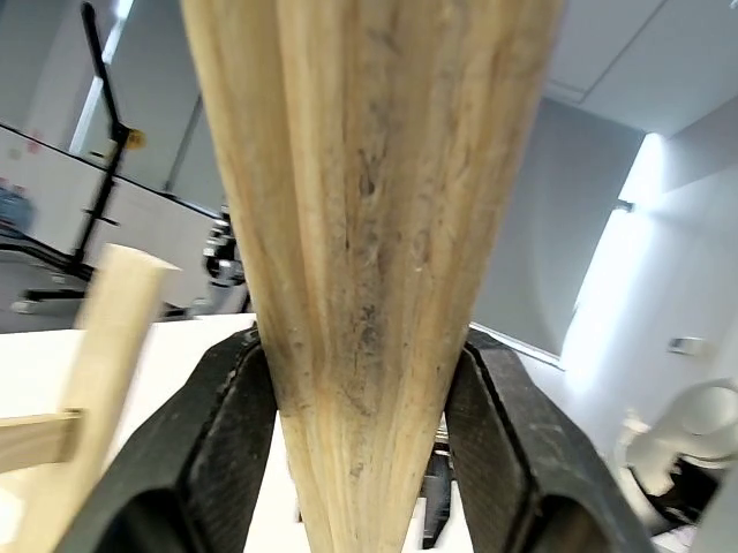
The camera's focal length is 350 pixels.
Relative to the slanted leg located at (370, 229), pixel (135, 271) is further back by 14.4cm.
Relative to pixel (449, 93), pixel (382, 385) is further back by 2.6cm.
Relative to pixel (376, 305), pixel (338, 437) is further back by 2.2cm.
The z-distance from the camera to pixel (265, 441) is 7.9cm.
